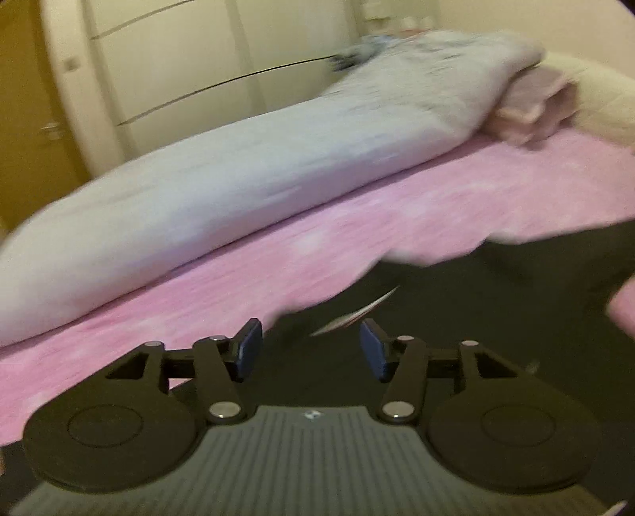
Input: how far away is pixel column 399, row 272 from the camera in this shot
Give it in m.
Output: 0.365 meters
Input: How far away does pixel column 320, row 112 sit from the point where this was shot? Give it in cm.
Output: 66.4 centimeters
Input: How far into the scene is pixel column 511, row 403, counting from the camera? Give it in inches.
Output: 2.2 inches
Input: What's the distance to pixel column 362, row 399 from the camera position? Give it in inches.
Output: 9.6 inches
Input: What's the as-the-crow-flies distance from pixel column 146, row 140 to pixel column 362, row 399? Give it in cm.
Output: 162.0 centimeters
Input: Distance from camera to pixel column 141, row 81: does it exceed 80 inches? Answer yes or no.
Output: no
